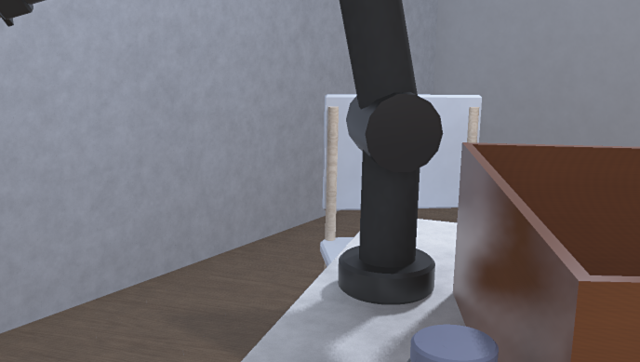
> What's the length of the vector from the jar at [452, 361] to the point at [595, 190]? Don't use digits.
forty-one centimetres
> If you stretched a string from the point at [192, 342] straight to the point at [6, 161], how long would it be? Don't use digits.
eighty-two centimetres
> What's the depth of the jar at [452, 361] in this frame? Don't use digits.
forty-seven centimetres
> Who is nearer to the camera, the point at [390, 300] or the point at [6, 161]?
the point at [390, 300]
